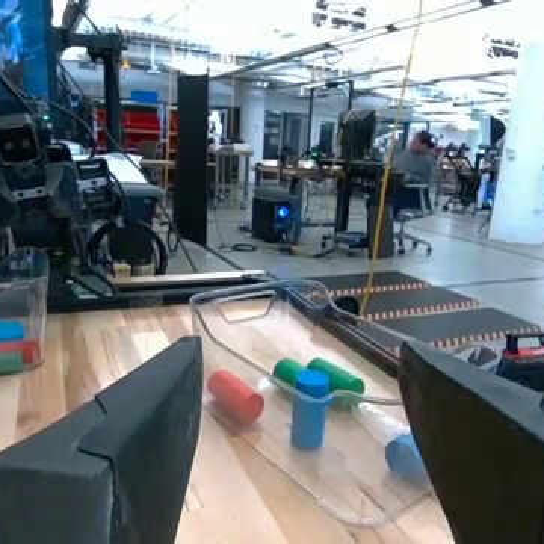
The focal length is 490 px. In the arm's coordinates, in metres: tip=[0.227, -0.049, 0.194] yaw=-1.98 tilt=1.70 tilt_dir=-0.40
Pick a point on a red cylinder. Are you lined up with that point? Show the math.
Red cylinder: pixel (238, 398)
Where the gripper would land if lowered vertically: below the image
Offset right in the image: about -0.026 m
Offset up in the image: about 0.323 m
Image right, in the arm's axes = (cos(yaw), sin(yaw)) = (cos(-1.98), sin(-1.98)) = (-0.398, -0.917)
Image up, in the arm's axes = (-sin(yaw), cos(yaw)) = (0.917, -0.398)
Move = offset right * image right + offset up * image up = -0.026 * (-0.398, -0.917) + 0.323 * (0.917, -0.398) = (0.307, -0.105) m
Target = tip + move = (0.227, -0.049) + (0.307, -0.105) = (0.534, -0.154) m
Distance to move = sqrt(0.307^2 + (-0.105)^2) = 0.324 m
Lined up (within 0.02 m)? 0.324 >= 0.02, so no
